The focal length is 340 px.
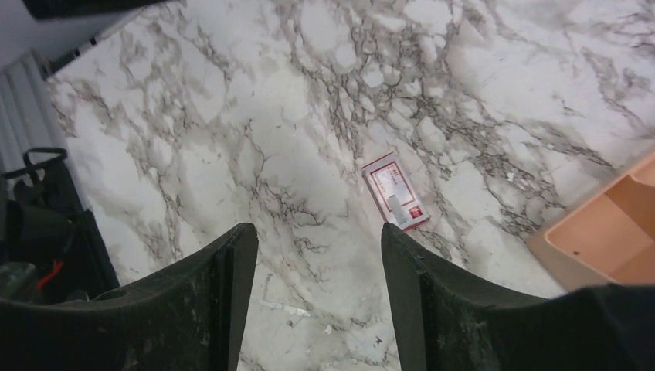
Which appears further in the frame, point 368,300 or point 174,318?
point 368,300

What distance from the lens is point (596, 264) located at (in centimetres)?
27.9

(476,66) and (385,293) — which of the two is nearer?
(385,293)

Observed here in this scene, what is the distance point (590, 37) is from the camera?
0.330 meters

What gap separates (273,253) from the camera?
34.0cm

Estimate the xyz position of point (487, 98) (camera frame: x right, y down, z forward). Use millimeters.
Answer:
(159, -89, 336)

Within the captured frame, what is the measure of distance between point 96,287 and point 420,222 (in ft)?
1.155

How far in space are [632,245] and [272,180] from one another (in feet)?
1.085

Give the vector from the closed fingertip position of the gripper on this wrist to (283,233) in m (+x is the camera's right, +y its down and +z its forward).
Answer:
(-0.042, 0.028, 0.194)

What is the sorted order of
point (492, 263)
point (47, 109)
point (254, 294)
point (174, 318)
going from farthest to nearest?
point (47, 109) → point (254, 294) → point (492, 263) → point (174, 318)

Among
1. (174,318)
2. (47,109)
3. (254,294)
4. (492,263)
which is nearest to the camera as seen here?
(174,318)

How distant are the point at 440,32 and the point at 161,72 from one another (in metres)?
0.344

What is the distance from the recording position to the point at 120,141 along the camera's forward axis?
0.414m

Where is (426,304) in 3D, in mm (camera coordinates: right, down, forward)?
(22, 27, 76)

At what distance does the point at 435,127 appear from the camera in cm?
33.9

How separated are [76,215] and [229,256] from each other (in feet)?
1.280

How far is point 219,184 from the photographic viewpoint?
37.1 centimetres

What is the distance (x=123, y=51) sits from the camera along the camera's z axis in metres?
0.451

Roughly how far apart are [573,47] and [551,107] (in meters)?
0.069

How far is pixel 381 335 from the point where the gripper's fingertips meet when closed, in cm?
19.8

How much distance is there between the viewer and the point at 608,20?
33.1cm

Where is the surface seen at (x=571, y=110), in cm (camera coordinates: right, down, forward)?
(23.2, -7.4, 31.7)

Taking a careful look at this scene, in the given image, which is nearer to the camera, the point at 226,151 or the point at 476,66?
the point at 476,66

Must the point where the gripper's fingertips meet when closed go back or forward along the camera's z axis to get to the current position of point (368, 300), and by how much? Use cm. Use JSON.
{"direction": "forward", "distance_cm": 16.2}

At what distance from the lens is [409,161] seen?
33.5 centimetres

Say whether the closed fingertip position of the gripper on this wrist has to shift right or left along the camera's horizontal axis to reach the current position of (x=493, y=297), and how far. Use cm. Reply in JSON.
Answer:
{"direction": "right", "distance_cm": 3.8}

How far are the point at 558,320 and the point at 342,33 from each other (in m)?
0.400
